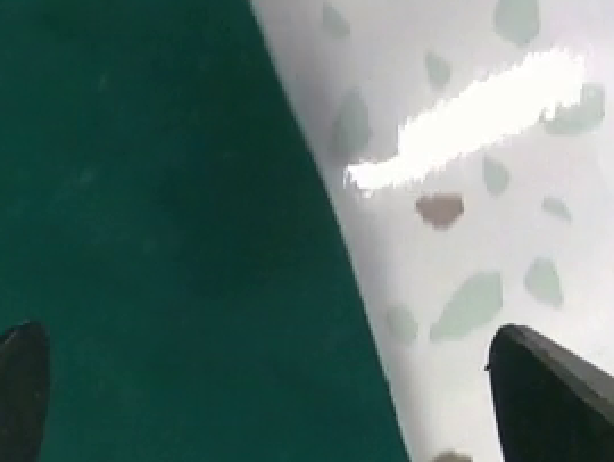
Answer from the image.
Q: Looking at this photo, what's the depth of the spot at x=612, y=21?
A: 19.6 cm.
Q: Looking at this photo, what's the depth of the spot at x=17, y=137?
A: 19.3 cm.
Q: Looking at this photo, what's the depth of the spot at x=403, y=201?
A: 20.8 cm.
Q: Looking at this photo, what's the depth of the spot at x=294, y=105?
A: 19.7 cm.
Q: Looking at this photo, what's the depth of the spot at x=503, y=101?
A: 20.1 cm.
Q: Looking at this photo, what's the depth of the spot at x=183, y=388?
A: 22.2 cm.
Q: Estimate depth: the spot at x=474, y=363.
A: 22.8 cm.
Q: how far away is the spot at x=17, y=137 from the spot at x=403, y=201
A: 8.8 cm.
